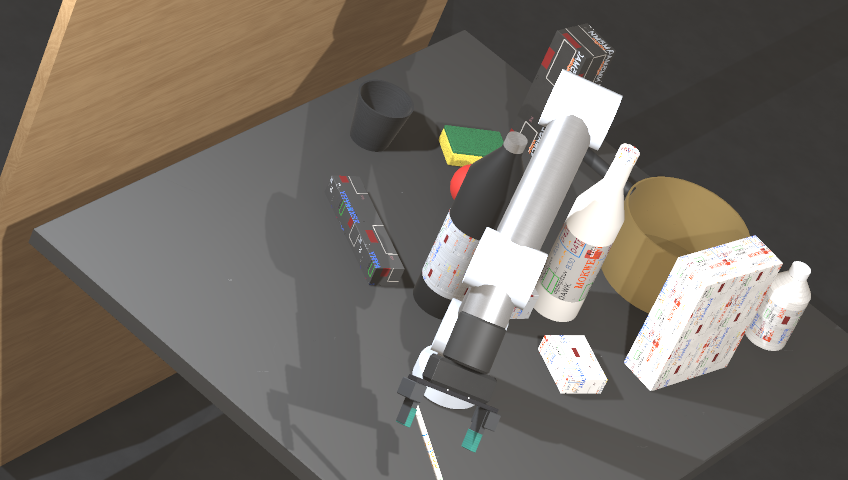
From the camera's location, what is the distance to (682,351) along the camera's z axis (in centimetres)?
492.7

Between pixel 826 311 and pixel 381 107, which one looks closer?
pixel 381 107

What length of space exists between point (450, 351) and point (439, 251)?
1.819 feet

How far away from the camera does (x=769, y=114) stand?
684.2 cm

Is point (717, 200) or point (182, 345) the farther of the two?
point (717, 200)

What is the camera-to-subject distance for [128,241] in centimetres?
479.9

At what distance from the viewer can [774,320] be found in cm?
509.3

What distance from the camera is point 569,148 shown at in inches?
172.57

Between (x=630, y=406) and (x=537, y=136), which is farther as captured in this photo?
(x=537, y=136)

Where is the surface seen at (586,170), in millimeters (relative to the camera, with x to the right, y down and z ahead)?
(252, -108, 5317)

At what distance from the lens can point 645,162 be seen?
6563mm

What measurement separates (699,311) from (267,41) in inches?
30.31

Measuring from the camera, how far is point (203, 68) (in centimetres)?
497.5

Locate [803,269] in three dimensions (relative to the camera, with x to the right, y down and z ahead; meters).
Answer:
(0.562, 0.044, 5.070)

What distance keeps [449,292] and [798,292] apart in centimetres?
55.3

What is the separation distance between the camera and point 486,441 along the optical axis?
15.555 feet

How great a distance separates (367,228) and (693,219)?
21.89 inches

